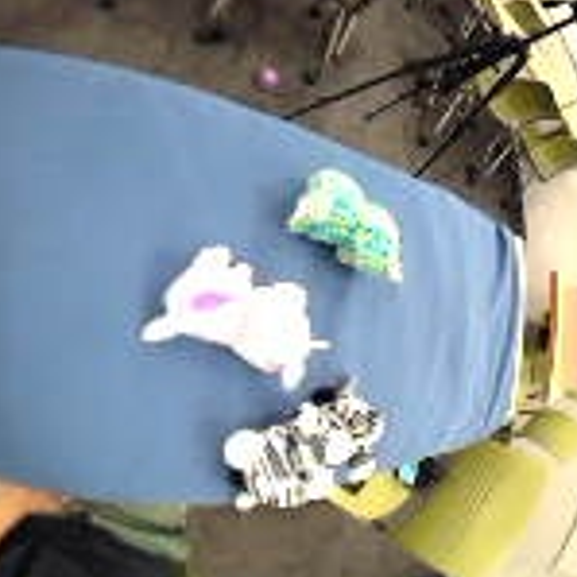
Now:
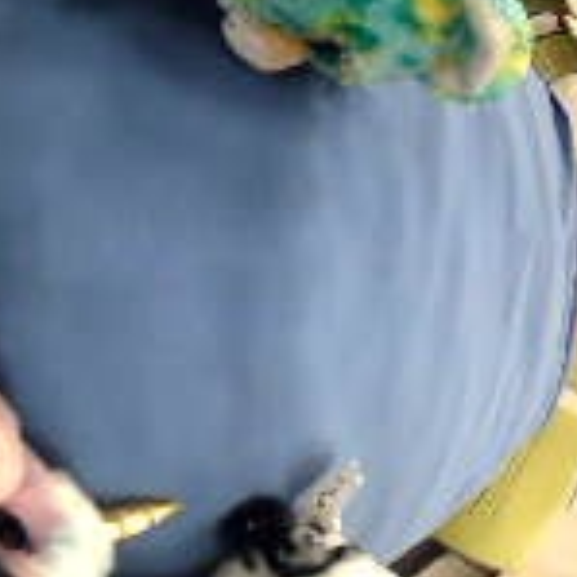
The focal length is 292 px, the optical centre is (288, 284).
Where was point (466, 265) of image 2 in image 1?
[403, 327]
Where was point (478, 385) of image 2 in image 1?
[413, 380]
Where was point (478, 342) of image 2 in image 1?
[411, 359]
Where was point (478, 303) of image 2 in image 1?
[410, 343]
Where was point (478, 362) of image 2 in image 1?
[412, 368]
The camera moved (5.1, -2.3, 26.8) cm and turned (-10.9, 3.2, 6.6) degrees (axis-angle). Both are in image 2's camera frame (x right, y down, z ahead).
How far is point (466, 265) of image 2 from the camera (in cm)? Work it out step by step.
Match in image 1: (403, 327)
Lens distortion: too large to triangulate
Depth by eye ~ 13.4 cm
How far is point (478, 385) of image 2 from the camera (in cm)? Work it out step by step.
Match in image 1: (413, 380)
Lens distortion: too large to triangulate
Depth by eye ~ 16.2 cm
